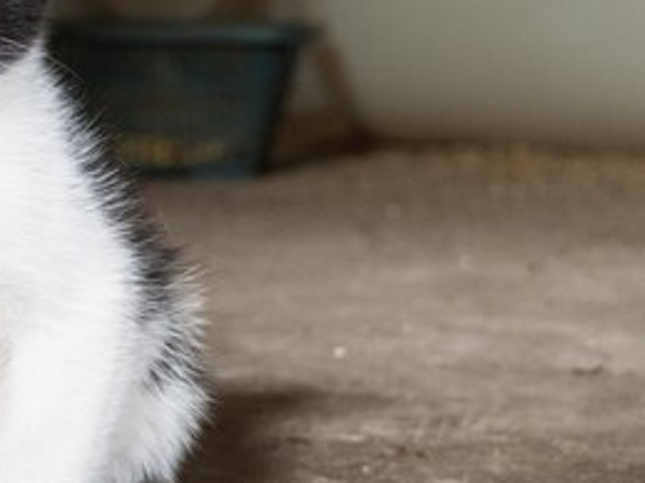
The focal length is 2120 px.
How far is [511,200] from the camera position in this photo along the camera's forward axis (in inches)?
172

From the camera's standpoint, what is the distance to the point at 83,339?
5.63ft

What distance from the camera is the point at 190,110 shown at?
4630 millimetres

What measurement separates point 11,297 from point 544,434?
846 millimetres

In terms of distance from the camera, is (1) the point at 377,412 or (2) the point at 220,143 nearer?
(1) the point at 377,412

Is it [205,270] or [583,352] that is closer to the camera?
[583,352]

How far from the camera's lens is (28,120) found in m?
1.78

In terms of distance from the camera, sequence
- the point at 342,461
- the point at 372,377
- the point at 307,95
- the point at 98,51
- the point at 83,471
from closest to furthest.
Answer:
the point at 83,471 → the point at 342,461 → the point at 372,377 → the point at 98,51 → the point at 307,95

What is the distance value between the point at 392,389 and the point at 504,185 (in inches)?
80.1

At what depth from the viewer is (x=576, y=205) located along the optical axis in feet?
14.1

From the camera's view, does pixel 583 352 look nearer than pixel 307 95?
Yes

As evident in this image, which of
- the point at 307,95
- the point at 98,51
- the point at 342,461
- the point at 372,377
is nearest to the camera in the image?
the point at 342,461

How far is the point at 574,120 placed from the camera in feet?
16.2

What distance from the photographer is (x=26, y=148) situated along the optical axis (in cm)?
176

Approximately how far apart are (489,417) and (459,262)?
1143mm

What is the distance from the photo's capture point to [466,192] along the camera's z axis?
176 inches

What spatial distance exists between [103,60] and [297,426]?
2.38 metres

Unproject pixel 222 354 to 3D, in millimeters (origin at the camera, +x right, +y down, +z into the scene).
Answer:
(-132, 151, 2823)

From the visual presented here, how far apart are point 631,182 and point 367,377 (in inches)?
82.1

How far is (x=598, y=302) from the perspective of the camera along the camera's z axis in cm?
323

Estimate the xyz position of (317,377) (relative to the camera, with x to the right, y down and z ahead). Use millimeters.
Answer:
(-6, 171, 2682)

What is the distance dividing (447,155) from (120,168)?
3.23 m

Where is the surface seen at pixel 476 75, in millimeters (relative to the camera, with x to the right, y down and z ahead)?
(361, -387, 4941)
